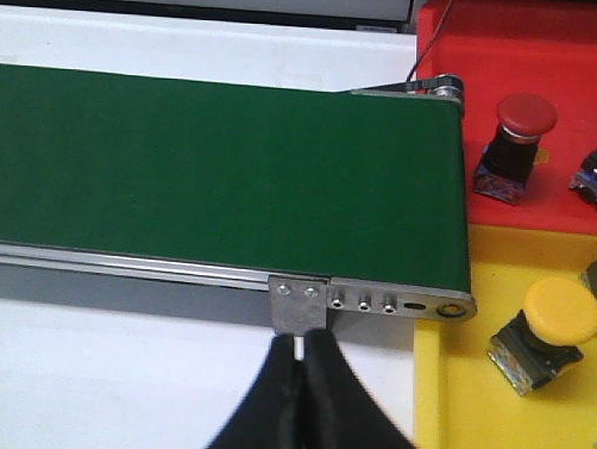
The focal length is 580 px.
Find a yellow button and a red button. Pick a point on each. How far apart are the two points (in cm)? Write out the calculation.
Yellow button: at (560, 310), depth ≈ 29.4 cm
Red button: at (527, 113), depth ≈ 37.8 cm
Difference across the image ≈ 11.5 cm
Depth difference = 37.8 - 29.4 = 8.4 cm
Distance = √(difference across the image² + depth difference²) = √(11.5² + 8.4²) = 14.2 cm
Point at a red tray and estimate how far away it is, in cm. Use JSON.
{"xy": [588, 56], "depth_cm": 52.4}
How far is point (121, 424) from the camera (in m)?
0.34
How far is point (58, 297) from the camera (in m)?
0.39
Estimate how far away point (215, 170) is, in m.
0.36
